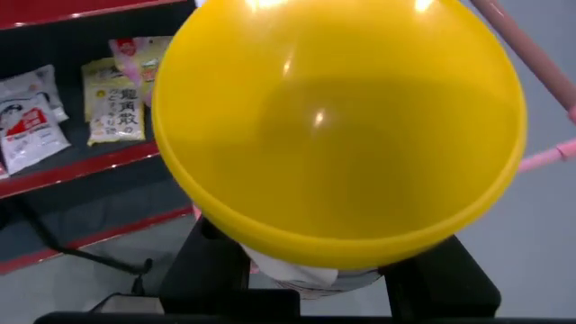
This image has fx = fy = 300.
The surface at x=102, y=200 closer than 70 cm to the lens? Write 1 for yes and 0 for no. 0
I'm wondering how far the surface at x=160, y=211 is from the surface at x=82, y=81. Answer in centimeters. 48.5 cm
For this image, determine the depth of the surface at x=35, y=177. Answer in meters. 0.691 m
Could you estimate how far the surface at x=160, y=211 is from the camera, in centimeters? 105.5 cm
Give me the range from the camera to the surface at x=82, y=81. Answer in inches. 30.6 in
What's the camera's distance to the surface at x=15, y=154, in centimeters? 67.3 cm
